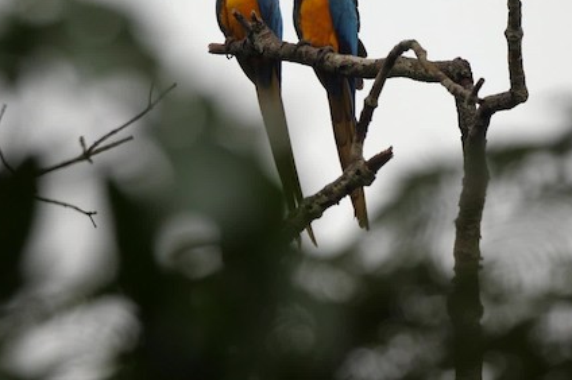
depth of the blue-and-yellow macaw seen at [259, 68]: 459 cm.
camera range to the bare branch seen at [332, 59]: 387 cm.
line length the bare branch seen at [332, 59] to the blue-and-yellow macaw seen at [259, 68]: 75 cm.
